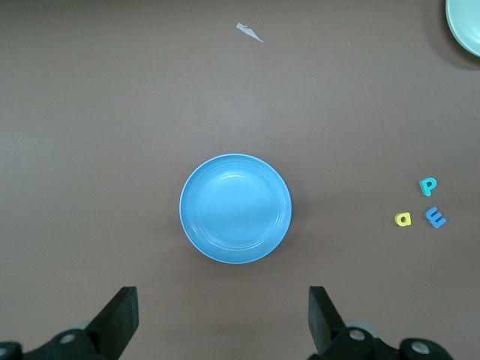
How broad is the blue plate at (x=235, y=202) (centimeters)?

Approximately 19.5 cm.

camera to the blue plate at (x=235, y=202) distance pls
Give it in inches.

Approximately 20.9 in.

